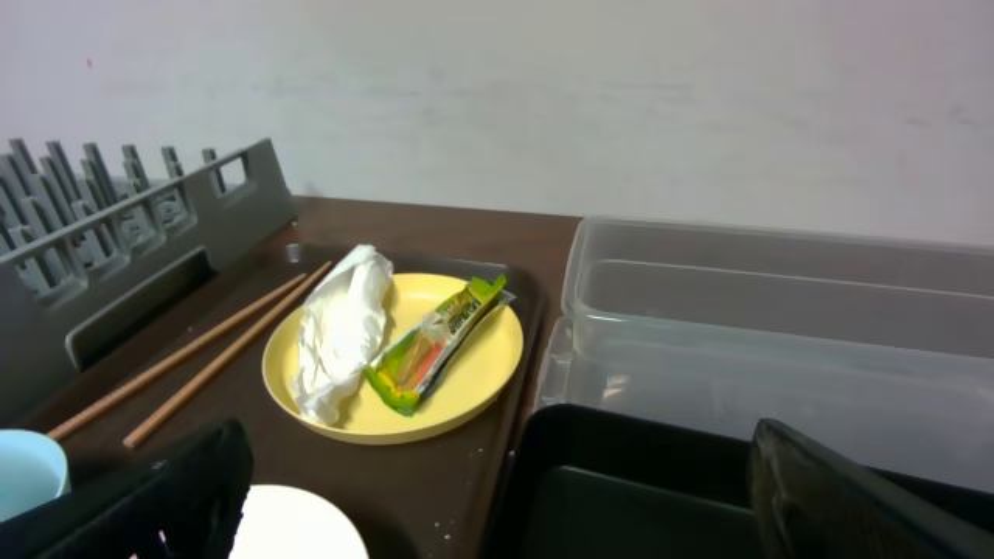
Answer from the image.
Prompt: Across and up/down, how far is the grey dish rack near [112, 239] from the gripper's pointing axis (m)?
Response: You'd move 0.30 metres left and 0.07 metres down.

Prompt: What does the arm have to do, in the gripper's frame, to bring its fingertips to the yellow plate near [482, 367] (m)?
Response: It's 0.01 metres left, 0.14 metres down and 0.24 metres forward in the gripper's frame.

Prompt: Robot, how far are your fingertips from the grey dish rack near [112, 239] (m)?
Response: It measures 0.43 metres.

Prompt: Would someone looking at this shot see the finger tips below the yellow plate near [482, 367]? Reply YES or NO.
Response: YES.

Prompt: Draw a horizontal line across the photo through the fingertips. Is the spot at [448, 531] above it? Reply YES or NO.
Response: NO.

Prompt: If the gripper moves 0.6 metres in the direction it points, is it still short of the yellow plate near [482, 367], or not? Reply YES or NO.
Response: NO

